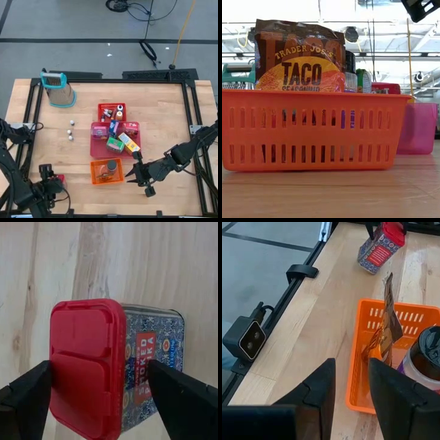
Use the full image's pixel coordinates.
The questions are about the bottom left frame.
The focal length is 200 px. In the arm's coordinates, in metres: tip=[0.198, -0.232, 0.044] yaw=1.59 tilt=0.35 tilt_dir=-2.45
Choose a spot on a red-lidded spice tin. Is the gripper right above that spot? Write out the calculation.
Red-lidded spice tin: pixel (114, 376)
Where the gripper would land: (101, 367)
Error right in the image ≈ 0.009 m
Error up in the image ≈ 0.004 m
Image right, in the arm's axes = (cos(yaw), sin(yaw)) = (cos(1.59), sin(1.59)) = (-0.019, 1.000)
Image up, in the arm's axes = (-sin(yaw), cos(yaw)) = (-1.000, -0.019)
Move = error right * image right + error up * image up = 0.009 * (-0.019, 1.000) + 0.004 * (-1.000, -0.019) = (-0.004, 0.009) m
New position = tip + move = (0.198, -0.232) + (-0.004, 0.009) = (0.194, -0.223) m
Distance to move = sqrt((-0.004)^2 + 0.009^2) = 0.010 m
Lined up (within 0.02 m)? 0.010 < 0.02, so yes
